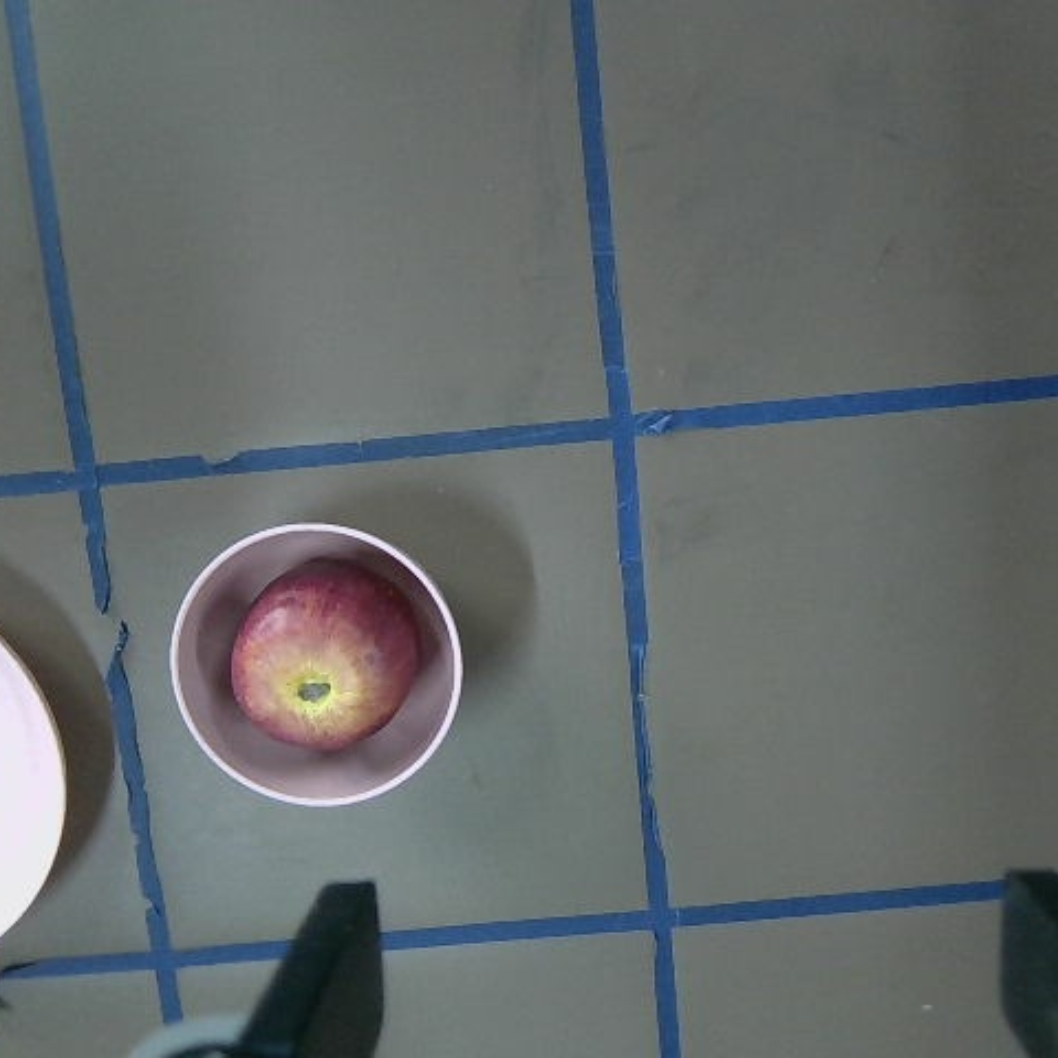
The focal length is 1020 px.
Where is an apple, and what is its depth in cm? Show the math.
Pixel: (325, 673)
Endpoints: (274, 735), (380, 575)
Size in pixels = √((380 − 274)² + (735 − 575)²) = 192 px
Physical size ≈ 7.7 cm
Distance = focal length × physical size / size in pixels = 1020 × 7.7 / 192 = 40.9 cm
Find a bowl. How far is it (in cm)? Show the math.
Pixel: (197, 708)
Endpoints: (170, 664), (461, 664)
Size in pixels = 461 − 170 = 291 px
Physical size ≈ 12.0 cm
Distance = focal length × physical size / size in pixels = 1020 × 12.0 / 291 = 42.1 cm
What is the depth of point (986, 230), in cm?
44.4
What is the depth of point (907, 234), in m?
0.445
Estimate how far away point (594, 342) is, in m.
0.452
